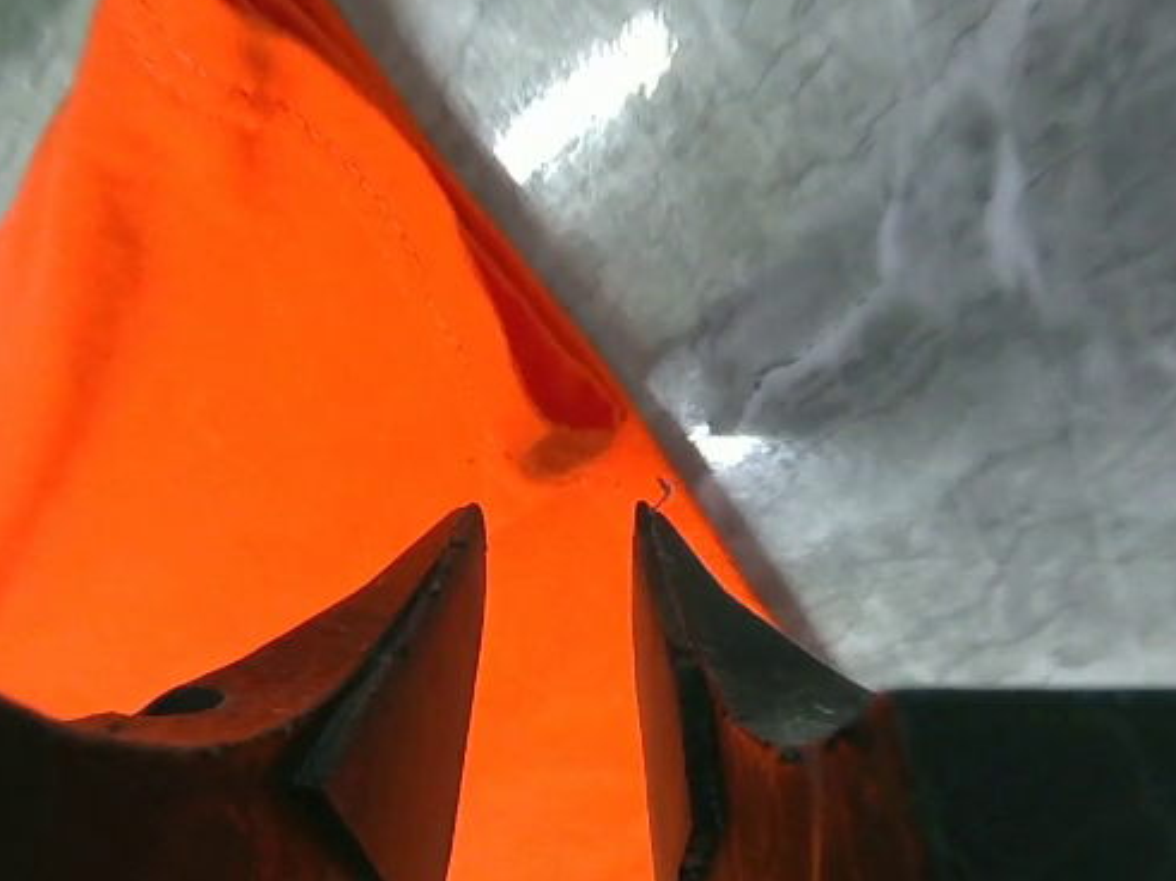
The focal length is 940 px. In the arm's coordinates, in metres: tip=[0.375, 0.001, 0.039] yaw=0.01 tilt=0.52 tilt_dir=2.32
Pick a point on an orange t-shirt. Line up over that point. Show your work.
Orange t-shirt: pixel (243, 343)
Where the gripper would land: (603, 467)
Error right in the image ≈ -0.075 m
Error up in the image ≈ 0.014 m
Image right, in the arm's axes = (cos(yaw), sin(yaw)) = (cos(0.01), sin(0.01)) = (1.000, 0.010)
Image up, in the arm's axes = (-sin(yaw), cos(yaw)) = (-0.010, 1.000)
Move = error right × image right + error up × image up = -0.075 × (1.000, 0.010) + 0.014 × (-0.010, 1.000) = (-0.075, 0.013) m
Goal = tip + move = (0.375, 0.001) + (-0.075, 0.013) = (0.300, 0.014) m
Distance to move = √((-0.075)² + 0.013²) = 0.076 m
Lined up already (within 0.02 m)? 0.076 ≥ 0.02, so no
